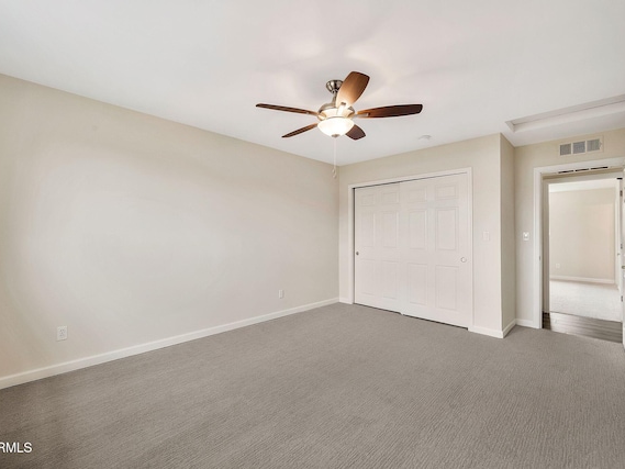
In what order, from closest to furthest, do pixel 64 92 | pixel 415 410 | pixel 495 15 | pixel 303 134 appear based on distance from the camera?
pixel 495 15 < pixel 415 410 < pixel 64 92 < pixel 303 134

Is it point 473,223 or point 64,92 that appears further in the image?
point 473,223

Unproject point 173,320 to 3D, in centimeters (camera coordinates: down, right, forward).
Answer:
(98, -159, 332)

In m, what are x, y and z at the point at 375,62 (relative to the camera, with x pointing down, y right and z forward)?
(-1.28, 0.46, 2.21)

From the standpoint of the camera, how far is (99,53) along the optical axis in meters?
2.09

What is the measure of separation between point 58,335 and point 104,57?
2.37 meters

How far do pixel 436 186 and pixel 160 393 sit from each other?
4.08 metres

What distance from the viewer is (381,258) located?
4.93 metres

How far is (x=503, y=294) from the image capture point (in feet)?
12.3

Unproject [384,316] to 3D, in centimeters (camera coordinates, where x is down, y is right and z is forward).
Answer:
(124, 109, 450)

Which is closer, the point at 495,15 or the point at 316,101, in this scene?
the point at 495,15

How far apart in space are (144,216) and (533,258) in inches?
191

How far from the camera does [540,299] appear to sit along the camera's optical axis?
4.05 m

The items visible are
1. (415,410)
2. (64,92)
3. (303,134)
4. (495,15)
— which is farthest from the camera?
(303,134)

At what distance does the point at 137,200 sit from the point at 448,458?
3.36 metres

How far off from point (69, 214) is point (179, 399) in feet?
6.32

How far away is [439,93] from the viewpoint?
271 centimetres

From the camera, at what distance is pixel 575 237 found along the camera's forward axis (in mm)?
7999

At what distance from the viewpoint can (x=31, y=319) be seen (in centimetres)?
245

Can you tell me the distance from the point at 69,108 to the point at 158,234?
4.58 ft

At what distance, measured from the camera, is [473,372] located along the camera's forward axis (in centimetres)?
273

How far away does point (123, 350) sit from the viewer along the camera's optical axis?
9.70ft

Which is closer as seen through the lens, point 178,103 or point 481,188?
point 178,103
